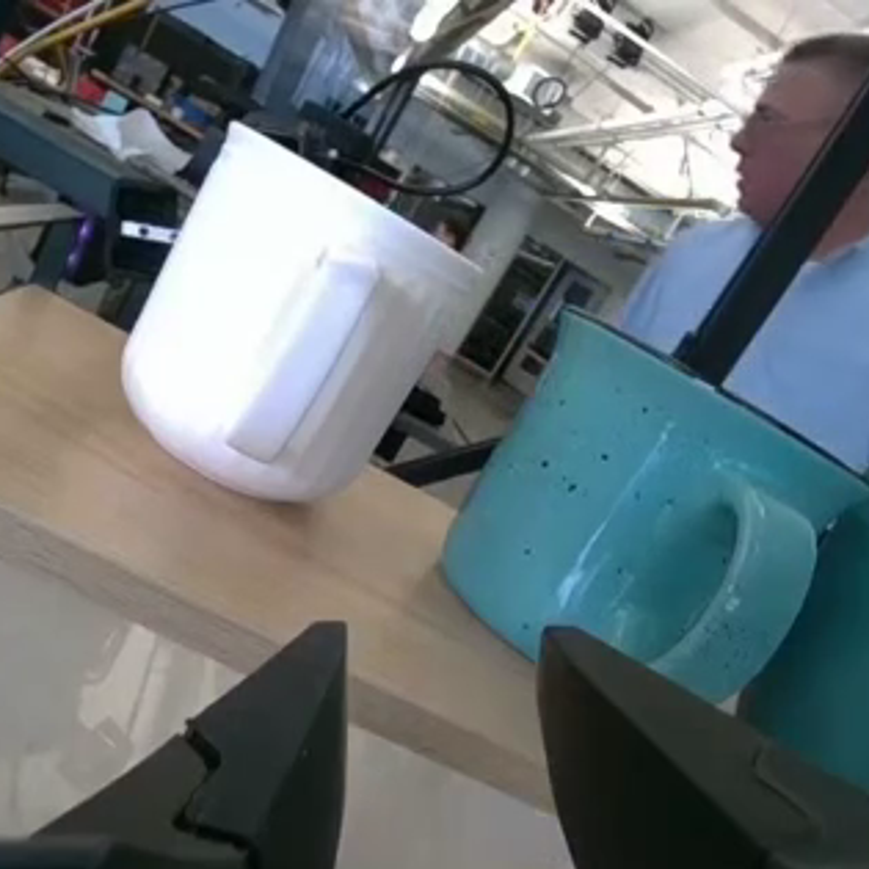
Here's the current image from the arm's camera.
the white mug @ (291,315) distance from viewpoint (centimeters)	23
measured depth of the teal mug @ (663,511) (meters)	0.25
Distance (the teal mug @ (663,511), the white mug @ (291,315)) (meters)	0.12
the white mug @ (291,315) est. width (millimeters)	81
